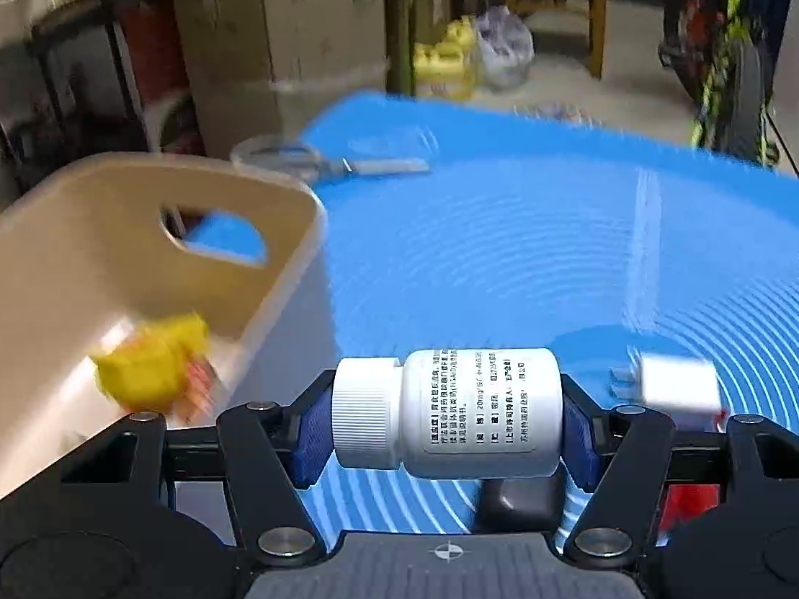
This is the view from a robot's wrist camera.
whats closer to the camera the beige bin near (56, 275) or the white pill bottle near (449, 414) the white pill bottle
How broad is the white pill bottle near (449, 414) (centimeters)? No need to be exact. around 3 cm
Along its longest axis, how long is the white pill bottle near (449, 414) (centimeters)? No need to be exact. around 5 cm
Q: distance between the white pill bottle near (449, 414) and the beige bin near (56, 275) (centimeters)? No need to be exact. around 30 cm
